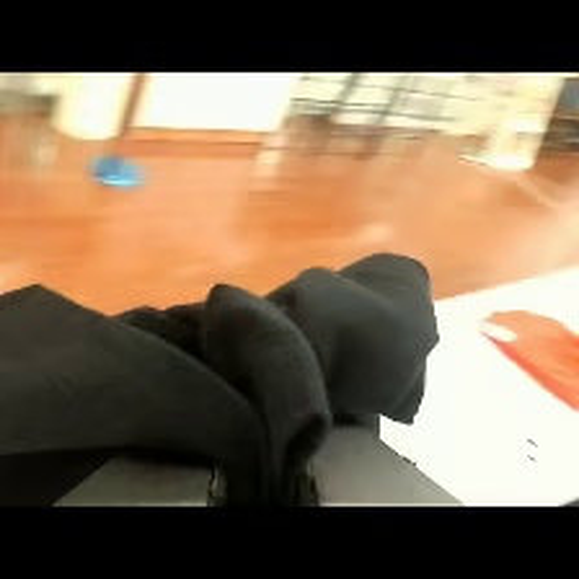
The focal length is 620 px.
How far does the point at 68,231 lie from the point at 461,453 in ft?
2.573

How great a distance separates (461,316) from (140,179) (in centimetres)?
76.5

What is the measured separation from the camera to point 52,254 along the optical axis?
1051mm

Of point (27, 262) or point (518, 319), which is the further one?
point (518, 319)

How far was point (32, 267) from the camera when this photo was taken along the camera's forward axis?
3.304 ft

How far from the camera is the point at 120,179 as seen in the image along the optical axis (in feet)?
4.342

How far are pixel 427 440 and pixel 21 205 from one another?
0.822 meters

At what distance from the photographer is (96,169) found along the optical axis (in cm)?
132.1

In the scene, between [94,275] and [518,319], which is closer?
[94,275]

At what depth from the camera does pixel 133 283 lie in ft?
3.539

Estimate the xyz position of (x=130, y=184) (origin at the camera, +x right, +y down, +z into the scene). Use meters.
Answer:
(-0.298, -0.246, 1.327)

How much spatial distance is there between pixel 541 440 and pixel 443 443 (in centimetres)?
23.3

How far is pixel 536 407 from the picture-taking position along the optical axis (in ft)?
3.977

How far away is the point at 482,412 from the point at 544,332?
0.413 meters

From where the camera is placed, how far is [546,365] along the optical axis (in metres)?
1.321

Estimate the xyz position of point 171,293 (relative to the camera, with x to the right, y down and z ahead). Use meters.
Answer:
(-0.173, -0.011, 1.099)

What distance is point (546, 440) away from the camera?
3.741 ft

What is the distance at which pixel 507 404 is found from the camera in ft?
3.880

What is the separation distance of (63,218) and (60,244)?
8.2cm

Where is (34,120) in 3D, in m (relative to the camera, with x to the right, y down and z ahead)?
(-0.520, -0.397, 1.373)
